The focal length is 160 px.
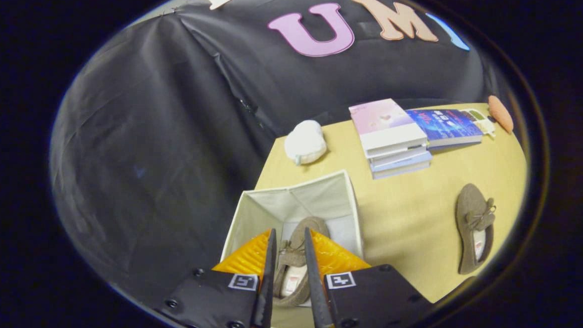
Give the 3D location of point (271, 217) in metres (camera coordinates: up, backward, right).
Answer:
(-0.133, -0.335, -0.044)

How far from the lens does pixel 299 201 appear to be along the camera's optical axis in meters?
0.29

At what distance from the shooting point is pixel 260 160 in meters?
0.83

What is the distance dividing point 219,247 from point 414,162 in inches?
28.16

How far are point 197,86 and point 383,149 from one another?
2.330 ft

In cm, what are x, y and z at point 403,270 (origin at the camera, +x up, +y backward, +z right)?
(-23.2, -18.7, 21.7)

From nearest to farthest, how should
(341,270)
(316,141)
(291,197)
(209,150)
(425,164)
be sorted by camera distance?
1. (341,270)
2. (291,197)
3. (425,164)
4. (316,141)
5. (209,150)

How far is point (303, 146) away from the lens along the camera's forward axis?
0.47 meters

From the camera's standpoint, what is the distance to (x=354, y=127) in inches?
22.47

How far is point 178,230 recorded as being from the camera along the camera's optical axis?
15.65 inches

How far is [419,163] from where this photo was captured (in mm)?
318

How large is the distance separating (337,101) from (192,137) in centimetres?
64.4

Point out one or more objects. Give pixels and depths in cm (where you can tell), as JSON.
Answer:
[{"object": "white rounded pouch", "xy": [305, 142], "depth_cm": 47.3}, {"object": "brown flat shoe", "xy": [294, 269]}, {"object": "white fabric storage box", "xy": [318, 197], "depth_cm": 27.3}, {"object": "blue book", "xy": [445, 127]}, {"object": "tan table", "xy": [418, 208], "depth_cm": 26.7}]

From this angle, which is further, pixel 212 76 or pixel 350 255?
pixel 212 76

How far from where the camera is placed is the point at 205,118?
1.867ft

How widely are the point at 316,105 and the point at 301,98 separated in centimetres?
8.0

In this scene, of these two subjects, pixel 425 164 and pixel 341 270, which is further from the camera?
pixel 425 164

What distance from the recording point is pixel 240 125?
721 mm
